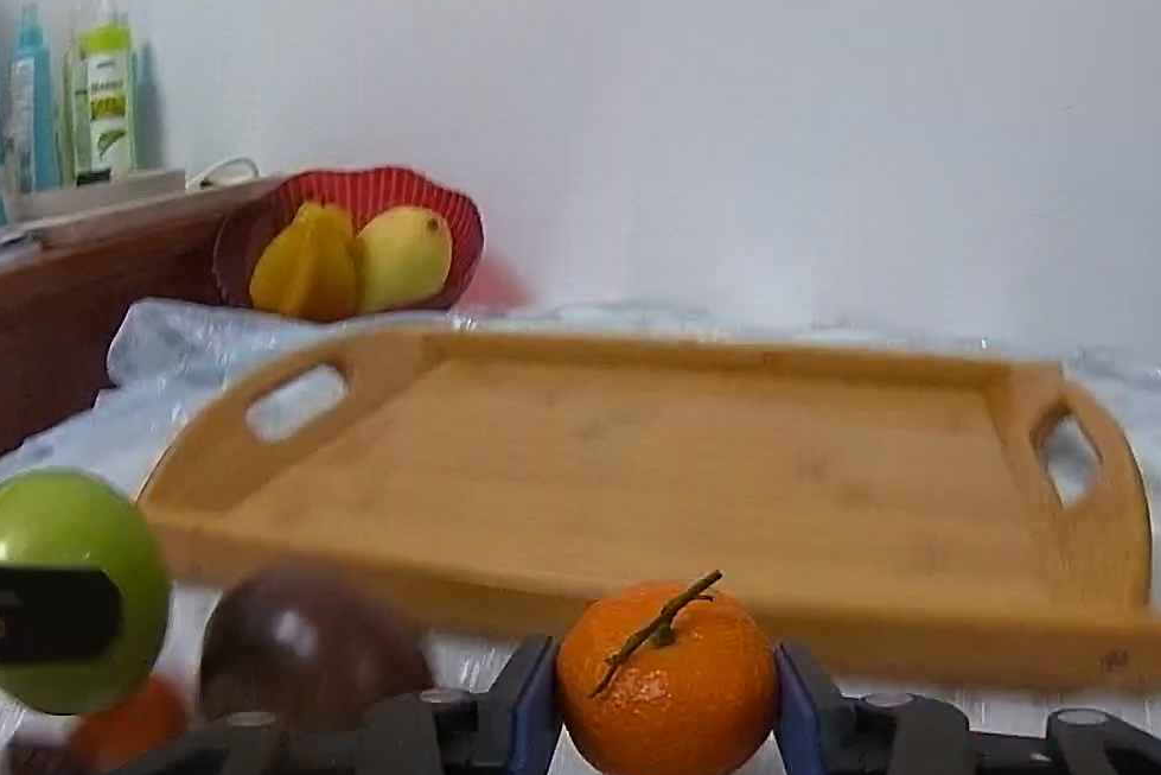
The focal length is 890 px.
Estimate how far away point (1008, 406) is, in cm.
40.0
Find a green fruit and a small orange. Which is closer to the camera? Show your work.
Green fruit: at (49, 514), depth ~ 15.9 cm
Small orange: at (668, 712), depth ~ 12.4 cm
Comparison: 12.4 < 15.9
Closer to the camera: small orange
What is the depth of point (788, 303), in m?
0.760
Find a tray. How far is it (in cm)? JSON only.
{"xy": [490, 482], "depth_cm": 34.6}
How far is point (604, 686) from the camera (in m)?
0.127
